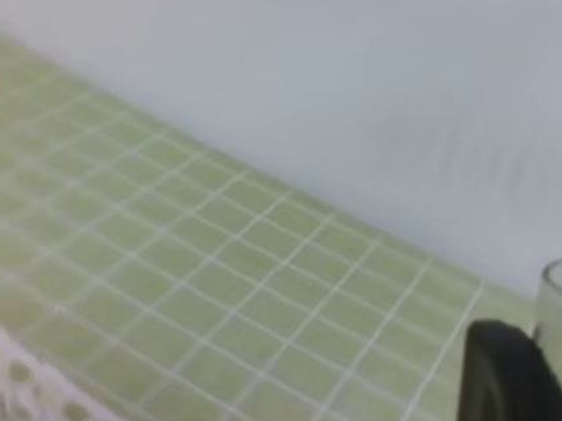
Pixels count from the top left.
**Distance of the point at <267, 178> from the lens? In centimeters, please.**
76.6 cm

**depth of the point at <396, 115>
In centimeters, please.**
68.4 cm

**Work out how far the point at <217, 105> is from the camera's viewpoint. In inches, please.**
30.3 in

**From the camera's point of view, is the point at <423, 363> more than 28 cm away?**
yes

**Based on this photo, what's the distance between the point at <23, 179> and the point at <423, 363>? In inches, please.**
14.1 in

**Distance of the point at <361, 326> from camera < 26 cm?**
no

